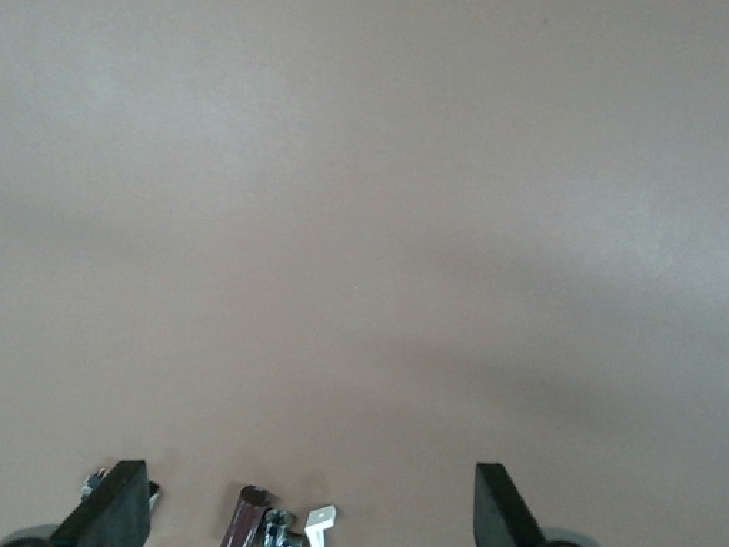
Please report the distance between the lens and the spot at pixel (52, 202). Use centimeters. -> 47 cm.
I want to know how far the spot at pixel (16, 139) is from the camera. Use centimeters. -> 46 cm.
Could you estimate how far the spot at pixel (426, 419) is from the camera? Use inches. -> 20 in.
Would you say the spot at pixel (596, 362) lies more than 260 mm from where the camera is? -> Yes.
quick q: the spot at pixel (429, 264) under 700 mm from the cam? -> Yes.
